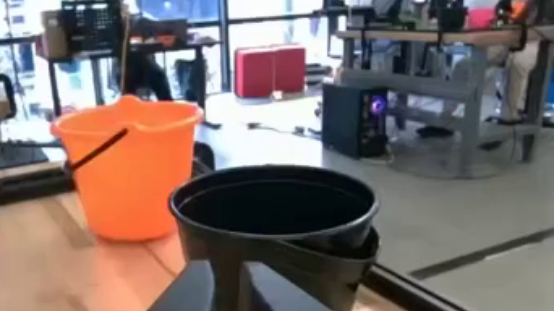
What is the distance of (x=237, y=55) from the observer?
3.780m

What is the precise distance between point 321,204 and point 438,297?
12.1cm

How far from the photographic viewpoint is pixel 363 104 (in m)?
2.905

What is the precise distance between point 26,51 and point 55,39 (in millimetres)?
338

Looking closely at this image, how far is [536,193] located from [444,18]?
1.175 meters

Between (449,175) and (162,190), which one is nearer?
(162,190)

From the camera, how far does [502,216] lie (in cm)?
270.8

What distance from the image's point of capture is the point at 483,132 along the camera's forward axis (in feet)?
9.247

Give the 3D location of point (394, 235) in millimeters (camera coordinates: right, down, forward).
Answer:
(519, 366, 2478)

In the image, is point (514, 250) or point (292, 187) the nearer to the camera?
point (292, 187)

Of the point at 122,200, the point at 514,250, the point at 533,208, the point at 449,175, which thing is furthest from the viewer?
the point at 449,175

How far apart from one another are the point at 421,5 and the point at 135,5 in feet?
6.753

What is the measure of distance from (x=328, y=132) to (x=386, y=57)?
52.1 cm

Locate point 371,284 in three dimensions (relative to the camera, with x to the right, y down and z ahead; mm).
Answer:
(82, 115, 480)

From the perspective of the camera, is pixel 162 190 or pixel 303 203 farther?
pixel 162 190

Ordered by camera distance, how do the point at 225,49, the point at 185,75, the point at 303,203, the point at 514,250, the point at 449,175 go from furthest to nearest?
the point at 225,49 → the point at 185,75 → the point at 449,175 → the point at 514,250 → the point at 303,203

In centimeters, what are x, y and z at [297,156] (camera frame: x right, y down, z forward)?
(10.0, 0.8, 300.0)

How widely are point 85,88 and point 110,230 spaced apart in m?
3.131

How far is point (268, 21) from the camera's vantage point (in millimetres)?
4073

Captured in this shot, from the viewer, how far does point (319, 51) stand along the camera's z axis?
412.1cm

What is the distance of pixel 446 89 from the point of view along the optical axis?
8.621 feet

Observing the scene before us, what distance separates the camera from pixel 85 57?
3.304 metres

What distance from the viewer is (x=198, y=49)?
3.558 metres
